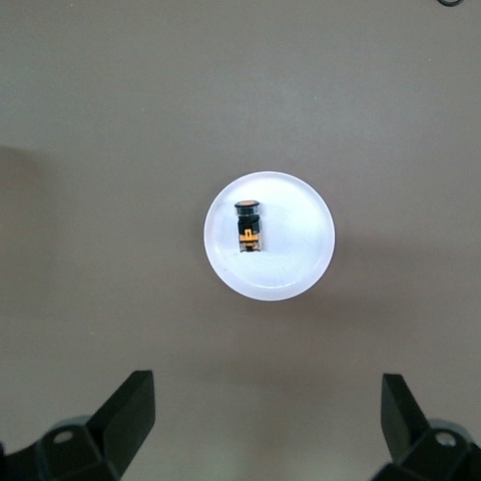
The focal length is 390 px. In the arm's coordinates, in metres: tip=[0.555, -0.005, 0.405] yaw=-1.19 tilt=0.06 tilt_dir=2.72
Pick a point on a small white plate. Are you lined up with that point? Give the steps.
Small white plate: pixel (295, 266)
Where the gripper would land: (297, 240)
Offset right in the picture: about -0.004 m
Offset up in the picture: about -0.038 m
Picture right, in the arm's axes = (cos(yaw), sin(yaw)) = (cos(-1.19), sin(-1.19)) = (0.372, -0.928)
Picture up, in the arm's axes = (-sin(yaw), cos(yaw)) = (0.928, 0.372)
Move = offset right * picture right + offset up * picture up = -0.004 * (0.372, -0.928) + (-0.038) * (0.928, 0.372) = (-0.037, -0.010) m
Goal = tip + move = (0.555, -0.005) + (-0.037, -0.010) = (0.518, -0.015) m
Distance to move = sqrt((-0.037)^2 + (-0.010)^2) = 0.038 m
Lined up (within 0.02 m)? 0.038 >= 0.02, so no
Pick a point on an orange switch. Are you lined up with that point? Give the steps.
Orange switch: pixel (250, 228)
Where the gripper would land: (297, 240)
Offset right in the picture: about -0.064 m
Offset up in the picture: about 0.021 m
Picture right, in the arm's axes = (cos(yaw), sin(yaw)) = (cos(-1.19), sin(-1.19)) = (0.372, -0.928)
Picture up, in the arm's axes = (-sin(yaw), cos(yaw)) = (0.928, 0.372)
Move = offset right * picture right + offset up * picture up = -0.064 * (0.372, -0.928) + 0.021 * (0.928, 0.372) = (-0.004, 0.067) m
Goal = tip + move = (0.555, -0.005) + (-0.004, 0.067) = (0.551, 0.062) m
Distance to move = sqrt((-0.004)^2 + 0.067^2) = 0.067 m
Lined up (within 0.02 m)? 0.067 >= 0.02, so no
